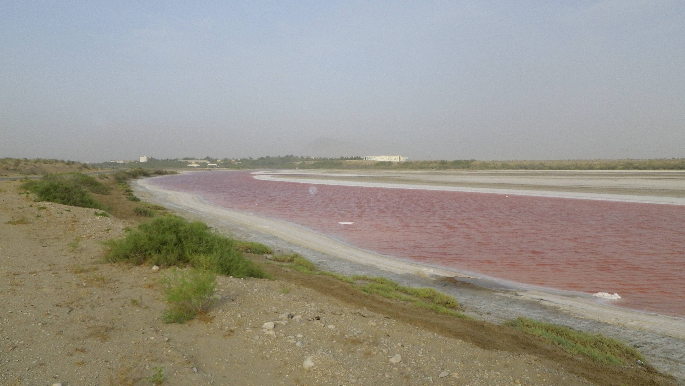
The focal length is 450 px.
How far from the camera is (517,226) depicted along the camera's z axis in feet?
64.9

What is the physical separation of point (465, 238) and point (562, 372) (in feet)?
39.0

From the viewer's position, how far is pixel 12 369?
14.5ft

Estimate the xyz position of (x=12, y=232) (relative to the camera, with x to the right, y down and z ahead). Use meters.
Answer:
(-8.37, 1.00, 11.38)

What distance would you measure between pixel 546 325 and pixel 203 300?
18.4 ft

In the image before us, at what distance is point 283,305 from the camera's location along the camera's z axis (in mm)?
6973

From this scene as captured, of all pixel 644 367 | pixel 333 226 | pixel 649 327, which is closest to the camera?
pixel 644 367

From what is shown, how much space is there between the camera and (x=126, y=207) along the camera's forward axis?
21.3 metres

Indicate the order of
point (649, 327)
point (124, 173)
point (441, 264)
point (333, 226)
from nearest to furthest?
1. point (649, 327)
2. point (441, 264)
3. point (333, 226)
4. point (124, 173)

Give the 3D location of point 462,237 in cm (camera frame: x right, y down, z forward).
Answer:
(461, 170, 1720)

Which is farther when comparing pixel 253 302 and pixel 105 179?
pixel 105 179

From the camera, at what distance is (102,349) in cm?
509

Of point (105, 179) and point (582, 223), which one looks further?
point (105, 179)

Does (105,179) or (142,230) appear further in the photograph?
(105,179)

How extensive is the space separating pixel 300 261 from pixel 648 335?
7668 millimetres

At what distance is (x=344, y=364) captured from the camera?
4988 millimetres

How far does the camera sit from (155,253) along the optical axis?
9016mm

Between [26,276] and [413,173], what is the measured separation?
213 feet

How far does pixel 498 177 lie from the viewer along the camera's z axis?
176 ft

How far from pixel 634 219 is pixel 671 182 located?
2115 cm

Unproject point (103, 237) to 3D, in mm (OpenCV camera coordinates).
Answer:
(-5958, 1114, 11203)

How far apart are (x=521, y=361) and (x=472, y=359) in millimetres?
601

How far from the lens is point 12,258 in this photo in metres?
8.81
